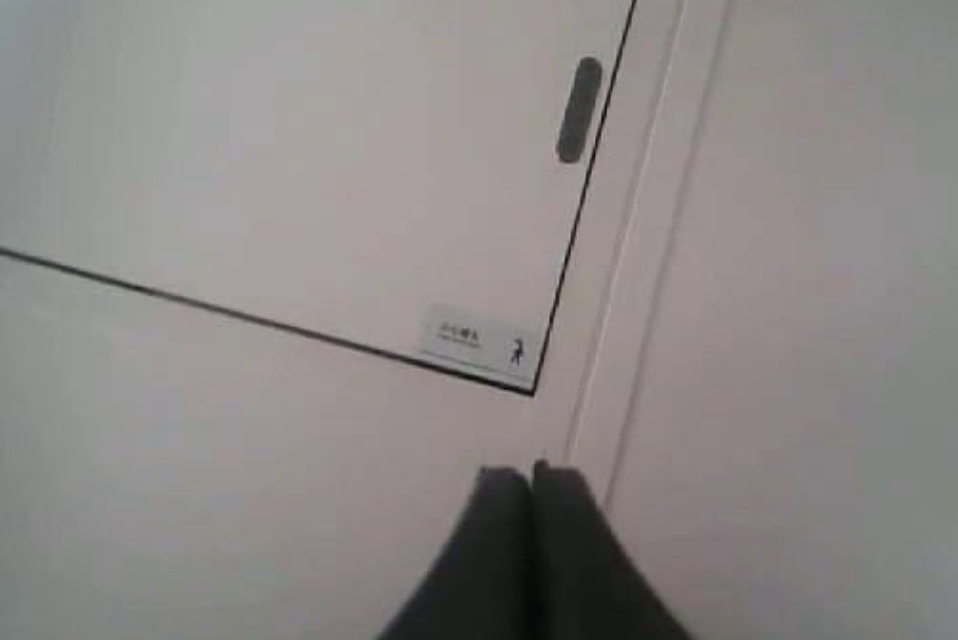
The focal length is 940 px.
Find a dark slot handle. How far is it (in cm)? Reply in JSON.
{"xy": [577, 109], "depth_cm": 109.2}
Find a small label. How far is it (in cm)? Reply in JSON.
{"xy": [478, 341], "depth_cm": 104.8}
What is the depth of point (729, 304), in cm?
109.1
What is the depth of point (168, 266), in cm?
101.5
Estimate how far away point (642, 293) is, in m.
1.079
